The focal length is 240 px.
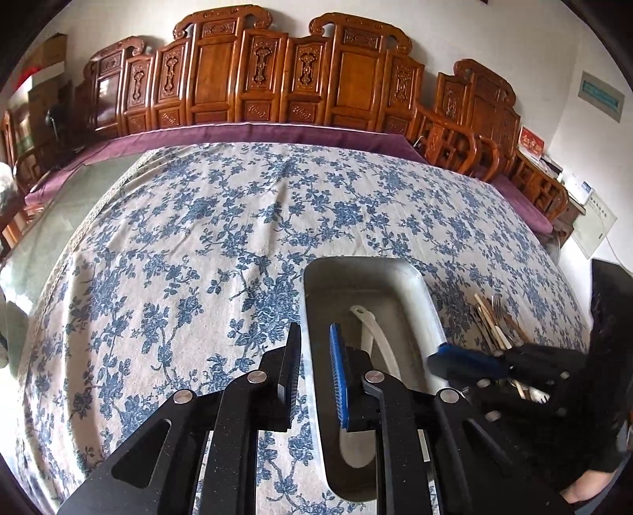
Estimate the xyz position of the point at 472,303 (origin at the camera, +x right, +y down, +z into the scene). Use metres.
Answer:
(0.218, 0.047, 0.288)

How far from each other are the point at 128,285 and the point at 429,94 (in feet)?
4.892

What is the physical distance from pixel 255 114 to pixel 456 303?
1.168 m

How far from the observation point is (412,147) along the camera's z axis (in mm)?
991

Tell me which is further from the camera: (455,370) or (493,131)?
(493,131)

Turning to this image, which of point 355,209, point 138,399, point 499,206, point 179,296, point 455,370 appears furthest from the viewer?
point 499,206

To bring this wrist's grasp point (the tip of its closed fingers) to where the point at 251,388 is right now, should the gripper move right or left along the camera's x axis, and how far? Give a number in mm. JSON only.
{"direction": "left", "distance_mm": 21}

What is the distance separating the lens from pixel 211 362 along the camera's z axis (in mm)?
200

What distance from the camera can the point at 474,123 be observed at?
1.011 m

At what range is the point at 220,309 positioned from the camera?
0.238 m

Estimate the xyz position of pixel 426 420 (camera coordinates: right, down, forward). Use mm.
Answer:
(35, 48, 61)

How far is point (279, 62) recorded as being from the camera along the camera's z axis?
83.1cm

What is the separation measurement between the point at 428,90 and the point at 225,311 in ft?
4.696

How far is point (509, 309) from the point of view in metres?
0.290

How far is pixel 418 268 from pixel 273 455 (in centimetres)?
28.4

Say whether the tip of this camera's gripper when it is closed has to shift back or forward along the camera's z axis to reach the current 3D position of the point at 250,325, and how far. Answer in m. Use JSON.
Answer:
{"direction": "forward", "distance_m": 0.101}

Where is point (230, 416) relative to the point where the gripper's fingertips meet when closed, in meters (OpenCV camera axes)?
(-0.025, 0.008, -0.072)

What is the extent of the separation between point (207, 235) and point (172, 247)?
0.167 feet

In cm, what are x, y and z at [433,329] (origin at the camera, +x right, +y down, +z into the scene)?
(11.0, 5.6, 20.5)

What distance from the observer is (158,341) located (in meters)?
0.201

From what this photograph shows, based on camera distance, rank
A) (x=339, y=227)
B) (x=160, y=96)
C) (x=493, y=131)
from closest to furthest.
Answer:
(x=339, y=227), (x=160, y=96), (x=493, y=131)

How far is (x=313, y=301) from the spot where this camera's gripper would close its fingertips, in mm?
122

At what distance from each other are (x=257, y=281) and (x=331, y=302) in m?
0.085

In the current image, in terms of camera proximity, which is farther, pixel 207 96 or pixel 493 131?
pixel 493 131

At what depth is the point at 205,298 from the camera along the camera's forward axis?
244mm

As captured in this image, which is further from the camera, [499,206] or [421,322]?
[499,206]

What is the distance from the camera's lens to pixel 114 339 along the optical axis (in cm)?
18.9
